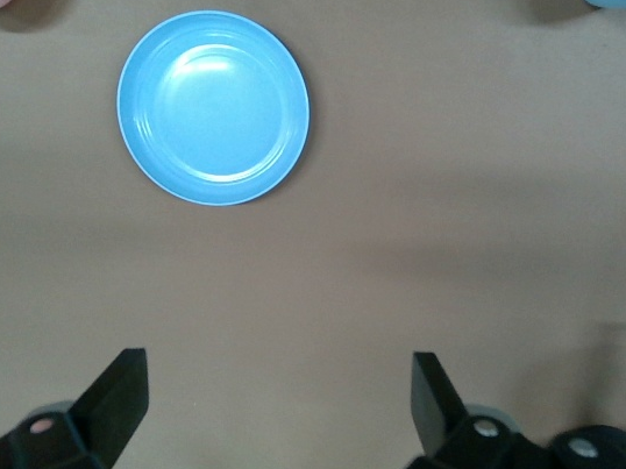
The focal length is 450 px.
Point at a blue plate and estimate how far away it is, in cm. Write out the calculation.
Position in the image: (213, 94)
Edge pixels: (213, 11), (213, 204)
Size in pixels = 204 − 11 = 193 px
Physical size ≈ 19.9 cm
Distance from the camera = focal length × physical size / size in pixels = 450 × 19.9 / 193 = 46.4 cm
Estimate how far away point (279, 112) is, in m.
0.48
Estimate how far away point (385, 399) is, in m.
0.58
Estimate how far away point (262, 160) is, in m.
0.49
